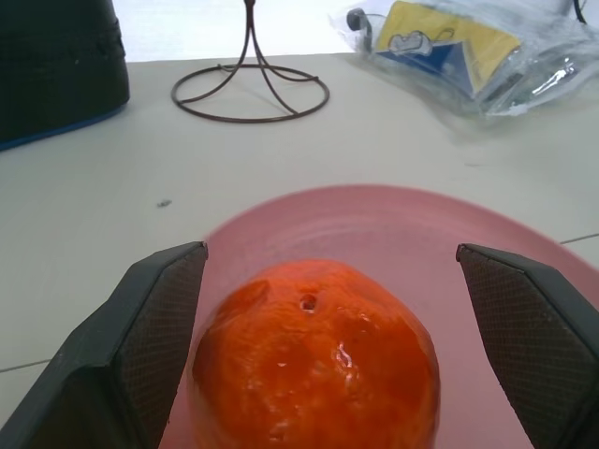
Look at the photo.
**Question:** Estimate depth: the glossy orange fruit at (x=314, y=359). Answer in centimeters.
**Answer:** The depth is 7 centimeters.

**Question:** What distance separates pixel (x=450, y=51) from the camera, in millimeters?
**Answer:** About 369 millimeters.

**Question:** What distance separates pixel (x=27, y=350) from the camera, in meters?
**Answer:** That's 0.15 meters.

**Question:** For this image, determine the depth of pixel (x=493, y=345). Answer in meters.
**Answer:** It's roughly 0.08 meters from the lens.

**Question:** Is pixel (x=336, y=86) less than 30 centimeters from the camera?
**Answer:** nope

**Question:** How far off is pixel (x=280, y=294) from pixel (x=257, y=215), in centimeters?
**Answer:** Looks like 11 centimeters.

